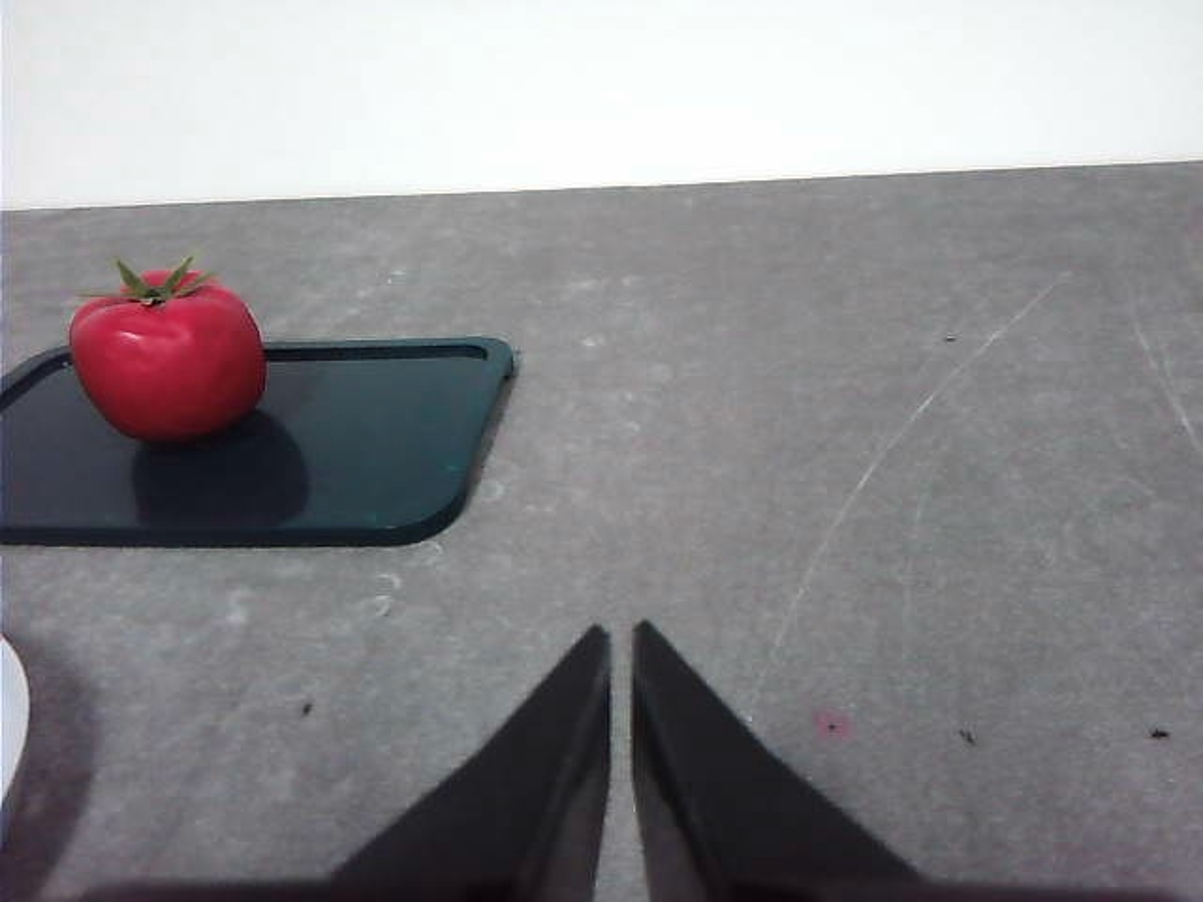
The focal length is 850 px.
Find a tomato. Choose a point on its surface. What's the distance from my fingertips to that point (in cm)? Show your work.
Where the fingertips would meet: at (623, 651), depth ≈ 12.3 cm
Tomato: at (170, 361), depth ≈ 35.3 cm
Forward = object depth - fingertip depth = 35.3 - 12.3 = 23.0 cm
Right of the fingertips ≈ -18.6 cm
Down from the fingertips ≈ -6.6 cm
Total distance = √(forward² + right² + down²) = √(23.0² + (-18.6)² + (-6.6)²) = 30.3 cm
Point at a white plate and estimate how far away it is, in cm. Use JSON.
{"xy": [14, 690], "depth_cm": 25.7}
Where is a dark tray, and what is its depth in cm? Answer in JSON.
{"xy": [358, 450], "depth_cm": 37.6}
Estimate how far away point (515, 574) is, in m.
0.307
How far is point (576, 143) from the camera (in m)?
0.666
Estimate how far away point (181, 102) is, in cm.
66.4
